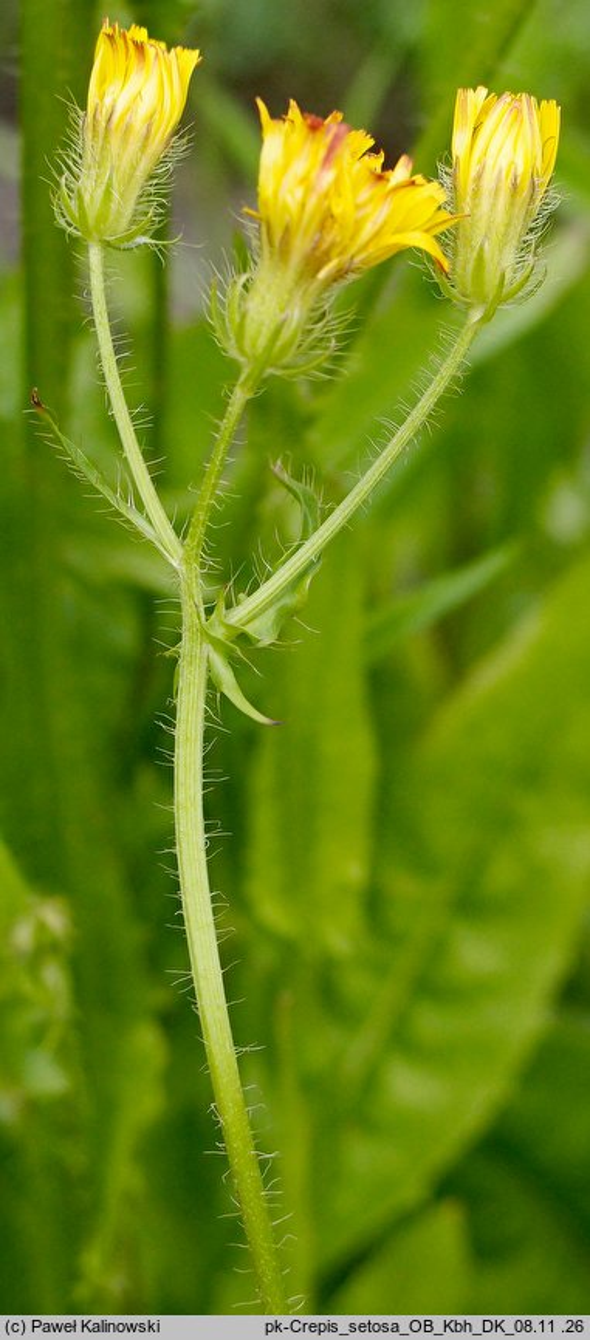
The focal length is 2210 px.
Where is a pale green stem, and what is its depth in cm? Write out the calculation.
Location: (212, 964)
Endpoints: (181, 587), (268, 1311)
Apparent span = sqrt((268 - 181)^2 + (1311 - 587)^2) = 729 px
Real span ≈ 4.5 cm
Depth = focal length * real span / apparent span = 2210 * 4.5 / 729 = 13.6 cm
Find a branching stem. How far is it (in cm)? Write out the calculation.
Location: (360, 488)
Endpoints: (242, 627), (477, 324)
Apparent span = sqrt((477 - 242)^2 + (627 - 324)^2) = 383 px
Real span ≈ 2.4 cm
Depth = focal length * real span / apparent span = 2210 * 2.4 / 383 = 13.8 cm
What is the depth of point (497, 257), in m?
0.145
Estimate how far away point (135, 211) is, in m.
0.150
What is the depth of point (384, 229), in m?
0.137
